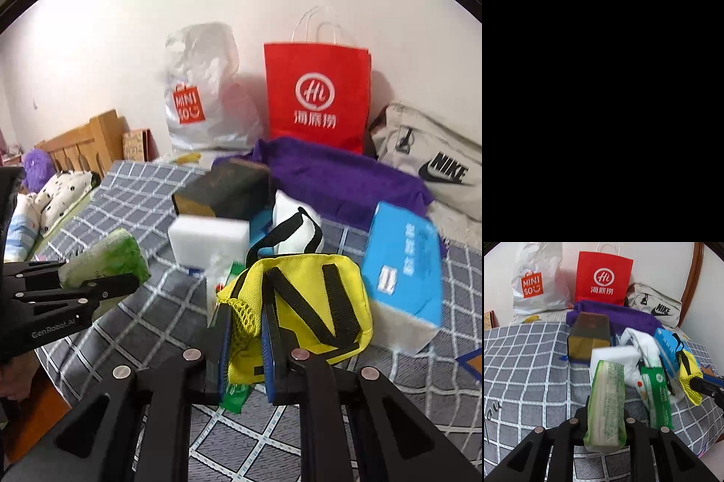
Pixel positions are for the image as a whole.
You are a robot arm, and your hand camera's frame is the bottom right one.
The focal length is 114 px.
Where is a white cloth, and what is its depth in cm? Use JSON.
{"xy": [645, 347], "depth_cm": 21.8}
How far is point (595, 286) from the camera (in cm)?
38.4
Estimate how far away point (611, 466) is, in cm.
11.1
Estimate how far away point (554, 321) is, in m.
0.339
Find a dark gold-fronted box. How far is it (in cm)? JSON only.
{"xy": [590, 338], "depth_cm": 18.9}
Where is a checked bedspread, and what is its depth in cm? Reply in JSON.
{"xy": [520, 362], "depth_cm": 20.1}
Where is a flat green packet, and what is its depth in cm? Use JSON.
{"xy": [656, 390], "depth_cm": 17.4}
